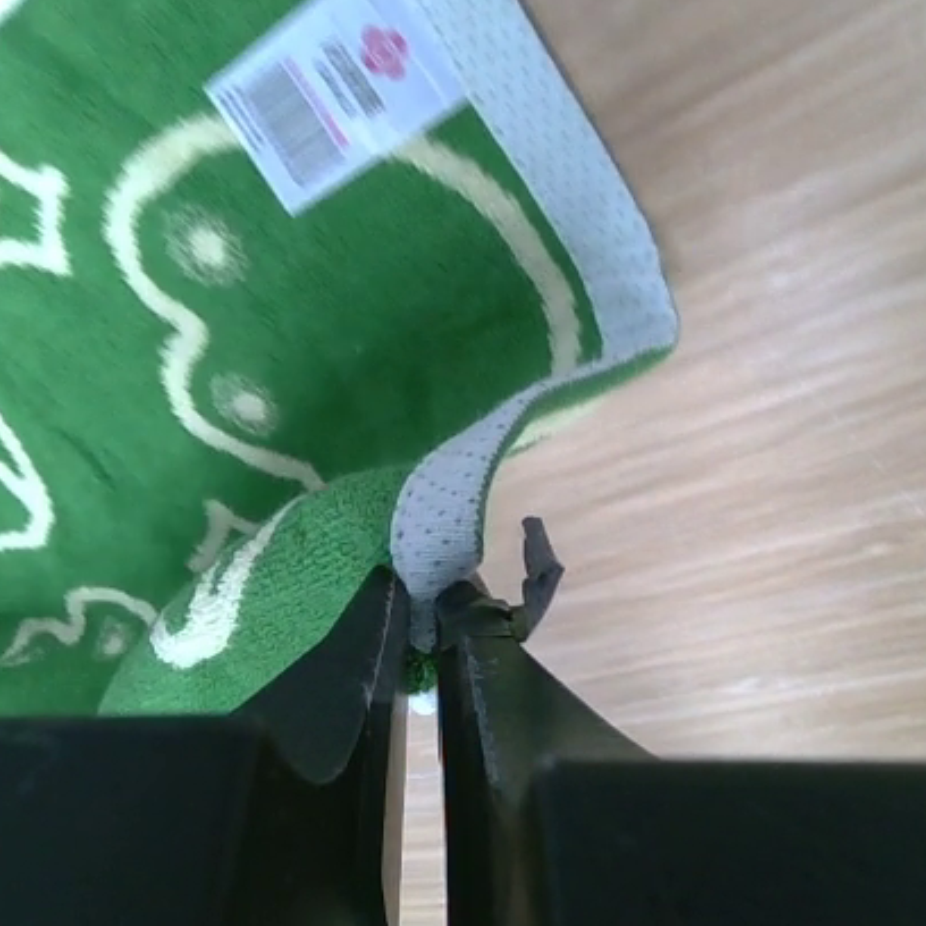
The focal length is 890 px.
Can I get the width of the white tag seen at (355, 76) in cm? No need to be exact. Number only. Answer: 3
In this picture, how far from the camera is the green towel seen at (82, 421) in cm? No need to be exact. Number only. Answer: 27
what depth is the white tag seen at (355, 76) at
Measure in cm. No need to be exact. Number only. Answer: 18
